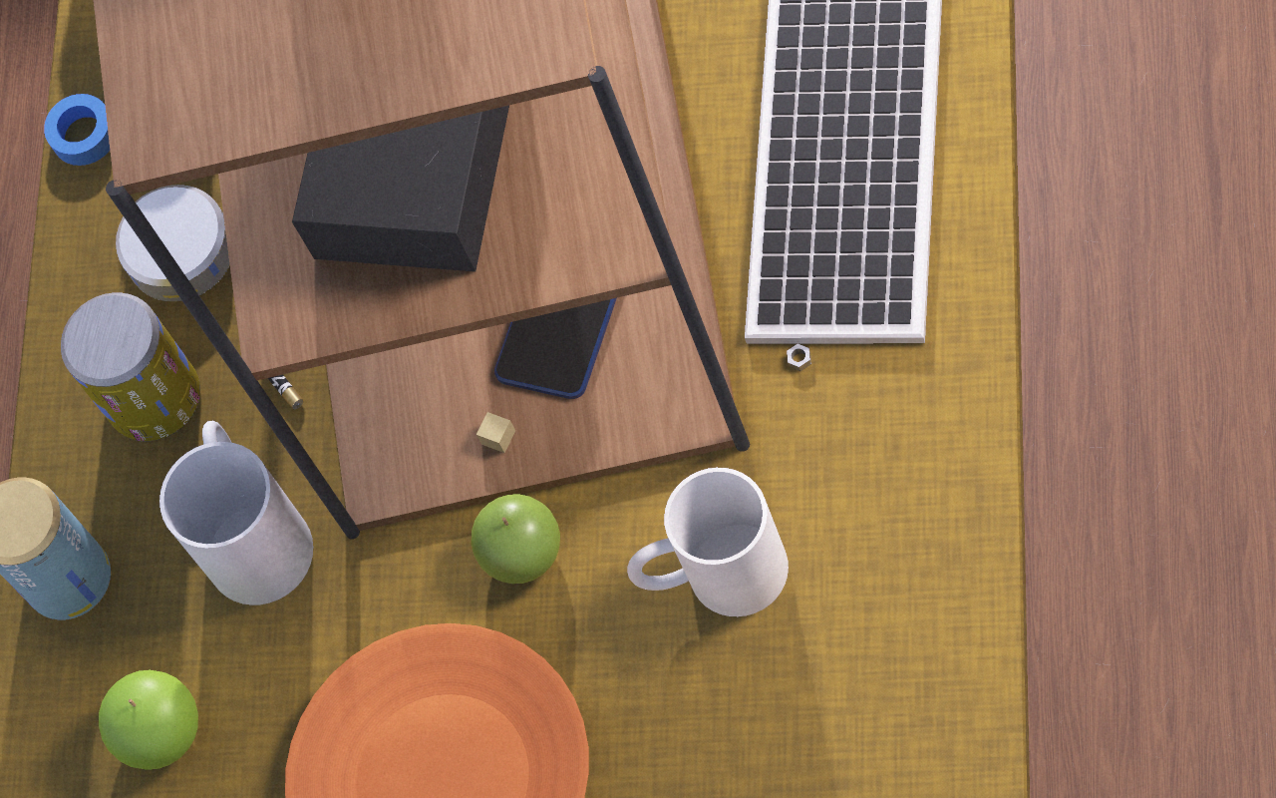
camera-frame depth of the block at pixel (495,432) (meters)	2.5
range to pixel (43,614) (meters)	2.6
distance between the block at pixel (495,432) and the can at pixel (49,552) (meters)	0.3
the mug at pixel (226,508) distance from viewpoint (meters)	2.6
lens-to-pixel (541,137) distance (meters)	2.3
